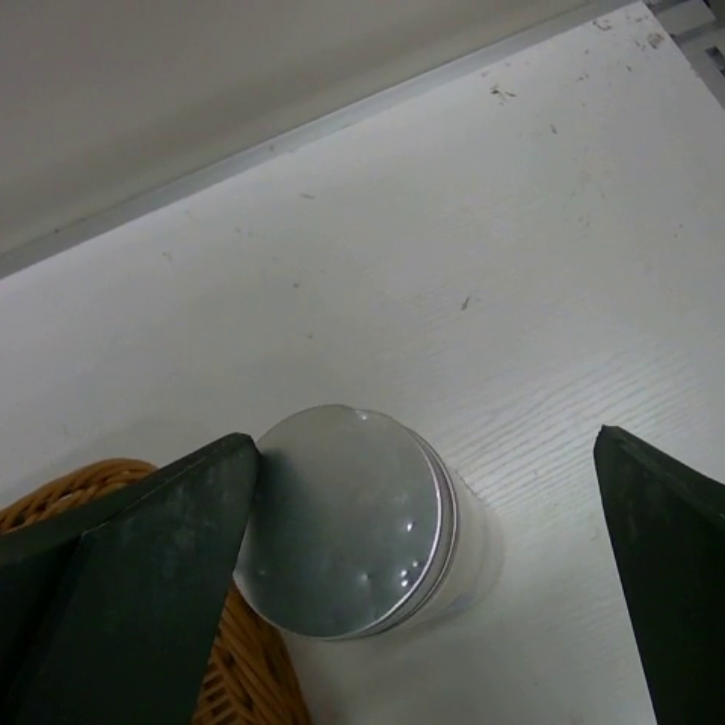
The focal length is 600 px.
the wicker tray at 251,687 sideways distance from gripper	left 6.7 cm
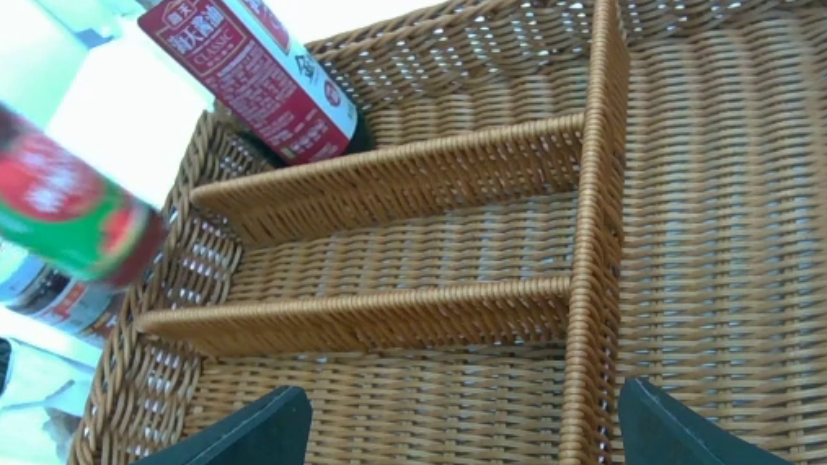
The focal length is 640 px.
the wicker tray at 809,283 sideways distance from gripper	right 14.0 cm
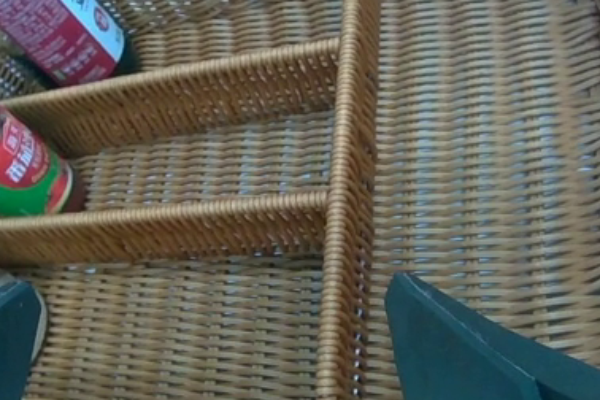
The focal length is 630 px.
the wicker tray at 551,186 sideways distance from gripper	right 14.7 cm
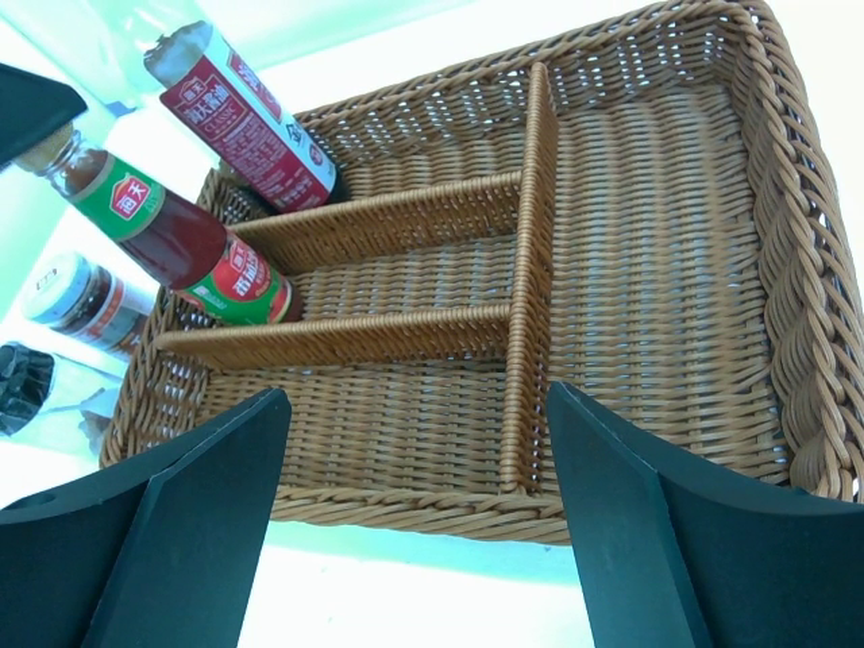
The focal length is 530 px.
the wicker tray at 706,303 sideways distance from gripper	right 14.4 cm
